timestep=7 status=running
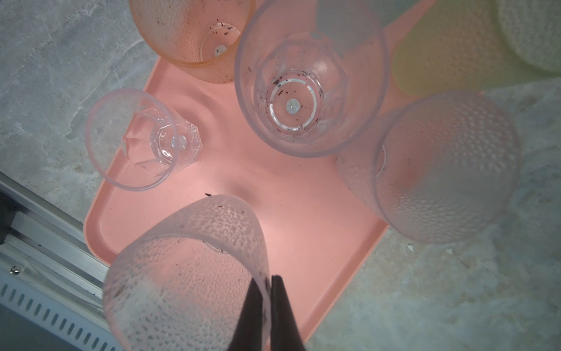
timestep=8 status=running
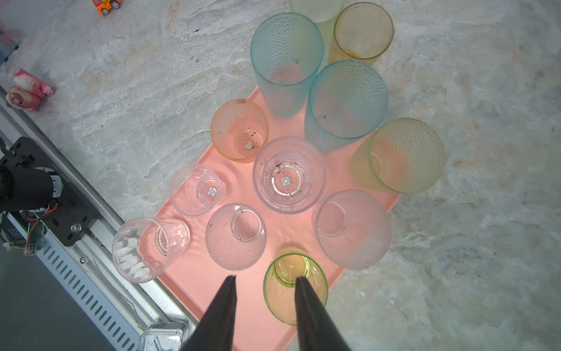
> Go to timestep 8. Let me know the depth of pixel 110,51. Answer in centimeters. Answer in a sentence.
The camera is 36.2 cm from pixel 110,51.
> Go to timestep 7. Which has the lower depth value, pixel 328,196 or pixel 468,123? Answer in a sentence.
That's pixel 468,123.
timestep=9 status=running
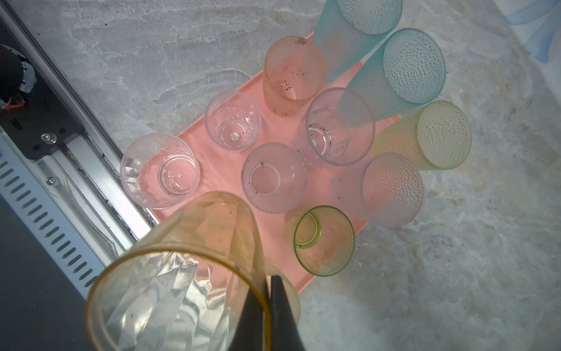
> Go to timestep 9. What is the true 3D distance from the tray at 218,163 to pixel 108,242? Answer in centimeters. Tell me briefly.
Roughly 17.0 cm.
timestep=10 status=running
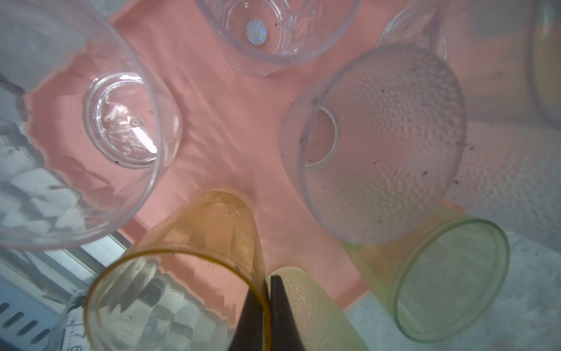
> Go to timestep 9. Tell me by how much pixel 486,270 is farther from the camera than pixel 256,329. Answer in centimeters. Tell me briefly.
Estimated 28.3 cm.
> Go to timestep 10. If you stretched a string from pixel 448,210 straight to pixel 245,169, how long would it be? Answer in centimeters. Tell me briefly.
Close to 12.3 cm.
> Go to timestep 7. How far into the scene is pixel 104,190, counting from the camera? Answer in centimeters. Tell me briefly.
Close to 20.6 cm.
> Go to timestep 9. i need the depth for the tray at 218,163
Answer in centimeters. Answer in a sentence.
It's roughly 28.6 cm from the lens.
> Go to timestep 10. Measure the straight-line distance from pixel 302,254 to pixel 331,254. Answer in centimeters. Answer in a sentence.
The distance is about 2.9 cm.
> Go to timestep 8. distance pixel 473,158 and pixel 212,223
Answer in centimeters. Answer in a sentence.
It's about 39.5 cm.
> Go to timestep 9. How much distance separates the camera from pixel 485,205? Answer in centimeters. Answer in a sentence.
It's 35.6 cm away.
